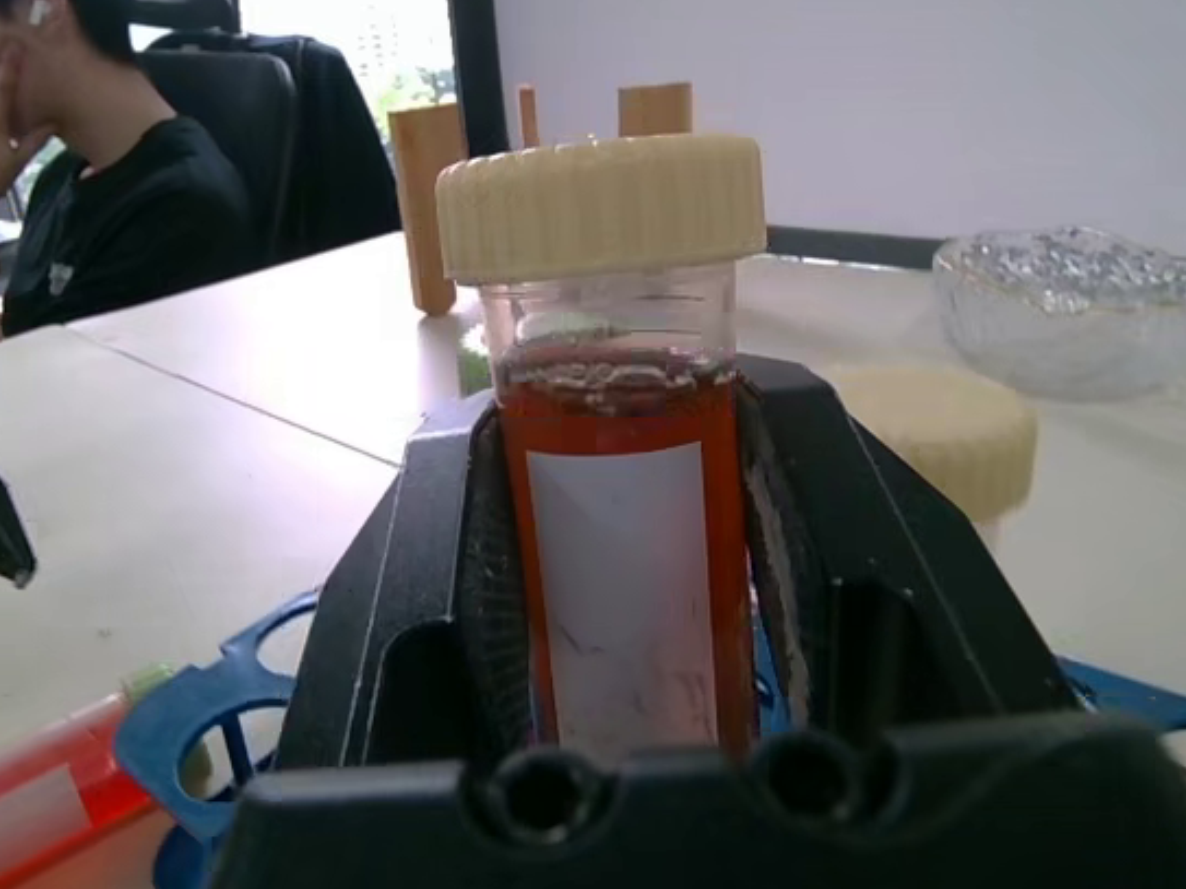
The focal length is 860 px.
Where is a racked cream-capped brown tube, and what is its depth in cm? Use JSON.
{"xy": [601, 250], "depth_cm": 7.7}
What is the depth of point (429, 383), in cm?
47.2
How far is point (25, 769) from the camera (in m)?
0.182
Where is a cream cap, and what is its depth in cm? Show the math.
Position in the image: (660, 202)
Edges: (439, 224), (761, 192)
Size in the image = √((761 − 439)² + (224 − 192)²) = 324 px
True size ≈ 3.0 cm
Depth = focal length × true size ÷ size in the image = 860 × 3.0 ÷ 324 = 8.0 cm
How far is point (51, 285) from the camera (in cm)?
89.8
